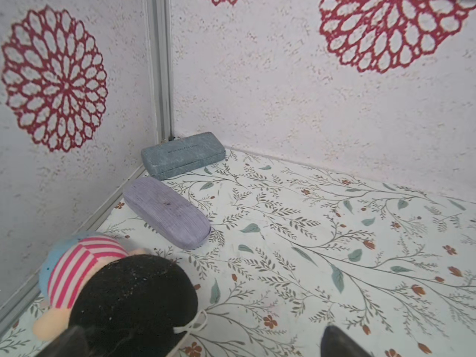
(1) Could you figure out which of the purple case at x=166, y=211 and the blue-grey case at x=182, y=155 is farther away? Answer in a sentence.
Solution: Between the purple case at x=166, y=211 and the blue-grey case at x=182, y=155, the more distant from the lens is the blue-grey case.
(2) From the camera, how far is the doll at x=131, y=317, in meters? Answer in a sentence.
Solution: The doll at x=131, y=317 lies at roughly 0.185 meters from the camera.
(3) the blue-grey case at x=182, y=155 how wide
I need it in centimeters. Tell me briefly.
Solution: For the blue-grey case at x=182, y=155, the width is 7.0 centimeters.
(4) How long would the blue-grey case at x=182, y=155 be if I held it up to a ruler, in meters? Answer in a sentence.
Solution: Physically, the blue-grey case at x=182, y=155 is about 0.159 meters in length.
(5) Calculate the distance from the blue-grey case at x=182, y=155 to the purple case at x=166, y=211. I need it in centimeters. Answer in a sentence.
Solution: A straight line from the blue-grey case at x=182, y=155 to the purple case at x=166, y=211 would be 14.9 centimeters long.
